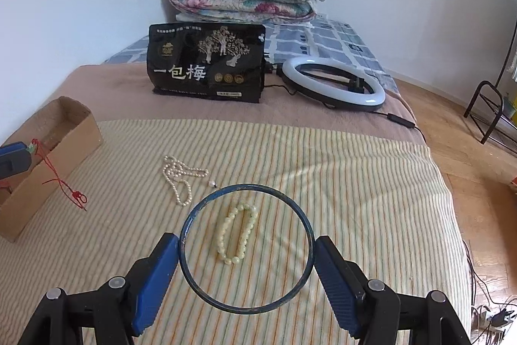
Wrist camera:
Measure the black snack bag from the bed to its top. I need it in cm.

In this pose, the height of the black snack bag is 13.3 centimeters.

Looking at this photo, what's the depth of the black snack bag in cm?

The scene depth at the black snack bag is 39.7 centimeters.

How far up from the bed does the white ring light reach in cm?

As it sits, the white ring light is 3.2 centimeters tall.

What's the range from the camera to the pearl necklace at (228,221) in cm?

The image puts the pearl necklace at (228,221) at a depth of 26.3 centimeters.

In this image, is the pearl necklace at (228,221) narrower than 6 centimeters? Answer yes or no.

yes

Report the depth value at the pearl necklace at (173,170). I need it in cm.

The z-distance from the camera to the pearl necklace at (173,170) is 31.4 centimeters.

